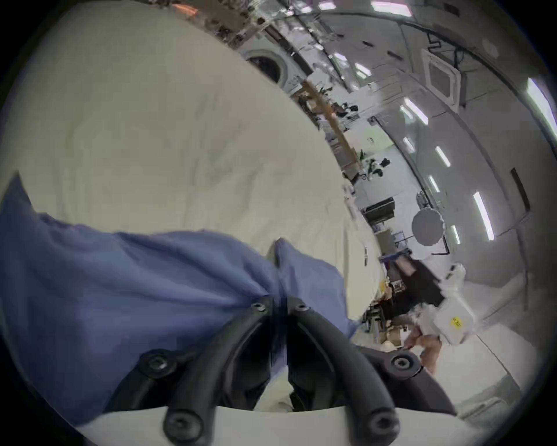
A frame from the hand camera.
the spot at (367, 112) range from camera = 516.2 cm
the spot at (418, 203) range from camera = 652.1 cm
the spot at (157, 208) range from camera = 10.9 cm
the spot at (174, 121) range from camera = 13.8 cm
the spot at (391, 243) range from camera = 300.6 cm
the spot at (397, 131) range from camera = 689.6 cm
